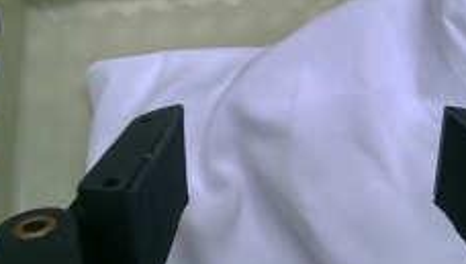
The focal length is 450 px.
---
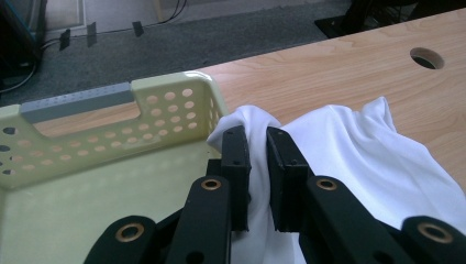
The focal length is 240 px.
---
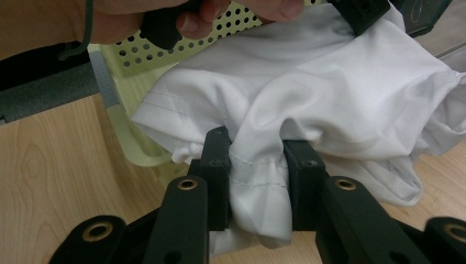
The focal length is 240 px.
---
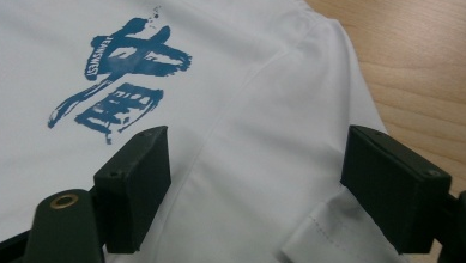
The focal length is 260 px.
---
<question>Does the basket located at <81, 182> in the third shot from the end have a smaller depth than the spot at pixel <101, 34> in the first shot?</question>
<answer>Nope</answer>
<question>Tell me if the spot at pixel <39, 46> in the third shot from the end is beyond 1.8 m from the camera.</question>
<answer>Nope</answer>
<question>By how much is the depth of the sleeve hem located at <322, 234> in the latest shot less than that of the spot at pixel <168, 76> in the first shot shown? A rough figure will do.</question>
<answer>0.06 m</answer>
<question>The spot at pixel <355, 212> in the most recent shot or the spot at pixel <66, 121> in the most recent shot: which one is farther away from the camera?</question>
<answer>The spot at pixel <66, 121> in the most recent shot</answer>
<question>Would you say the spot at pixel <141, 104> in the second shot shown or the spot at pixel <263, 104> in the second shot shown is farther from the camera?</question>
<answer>The spot at pixel <263, 104> in the second shot shown</answer>
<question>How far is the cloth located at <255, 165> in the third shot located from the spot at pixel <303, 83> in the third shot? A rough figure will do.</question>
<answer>0.04 m</answer>
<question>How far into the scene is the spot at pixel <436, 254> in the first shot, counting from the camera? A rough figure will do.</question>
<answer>0.11 m</answer>
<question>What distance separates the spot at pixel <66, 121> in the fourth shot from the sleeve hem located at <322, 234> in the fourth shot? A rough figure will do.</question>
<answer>0.12 m</answer>
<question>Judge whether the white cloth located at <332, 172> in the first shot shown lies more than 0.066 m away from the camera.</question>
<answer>Yep</answer>
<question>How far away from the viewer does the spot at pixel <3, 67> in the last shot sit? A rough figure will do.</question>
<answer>0.15 m</answer>
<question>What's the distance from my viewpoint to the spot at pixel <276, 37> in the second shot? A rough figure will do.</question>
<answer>1.42 m</answer>
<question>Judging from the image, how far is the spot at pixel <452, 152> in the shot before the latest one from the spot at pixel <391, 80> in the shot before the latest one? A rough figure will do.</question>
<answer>0.22 m</answer>
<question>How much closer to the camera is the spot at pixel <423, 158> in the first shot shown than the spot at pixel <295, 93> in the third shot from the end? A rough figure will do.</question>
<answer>0.18 m</answer>
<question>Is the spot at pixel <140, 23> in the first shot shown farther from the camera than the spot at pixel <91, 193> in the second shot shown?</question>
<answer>Nope</answer>
